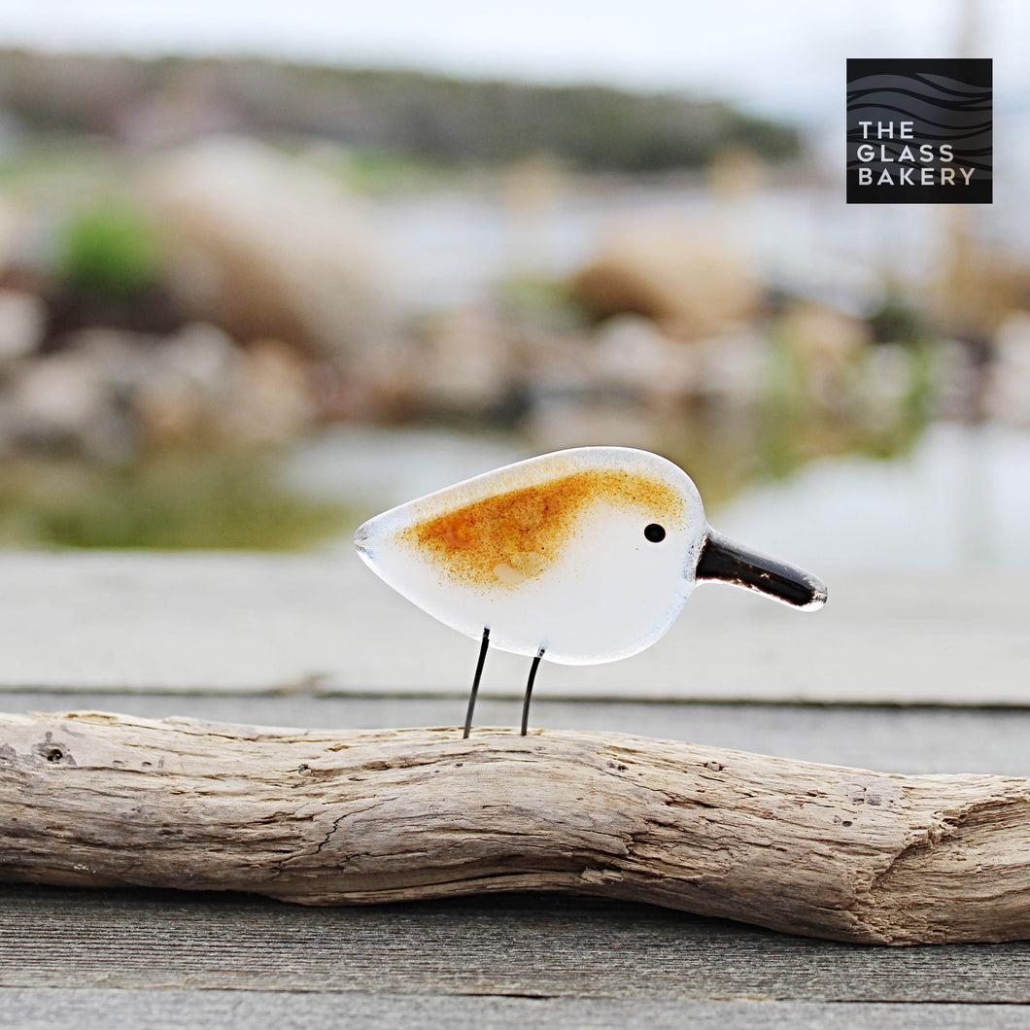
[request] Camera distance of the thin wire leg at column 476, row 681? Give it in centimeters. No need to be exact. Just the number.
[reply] 42
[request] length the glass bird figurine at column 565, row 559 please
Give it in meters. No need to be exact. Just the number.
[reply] 0.11
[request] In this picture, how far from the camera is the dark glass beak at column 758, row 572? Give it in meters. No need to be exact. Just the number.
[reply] 0.40
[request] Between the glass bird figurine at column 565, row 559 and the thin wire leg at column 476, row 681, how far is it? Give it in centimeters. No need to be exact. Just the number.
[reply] 4
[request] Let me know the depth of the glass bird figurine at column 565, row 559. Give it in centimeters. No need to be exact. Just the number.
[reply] 40
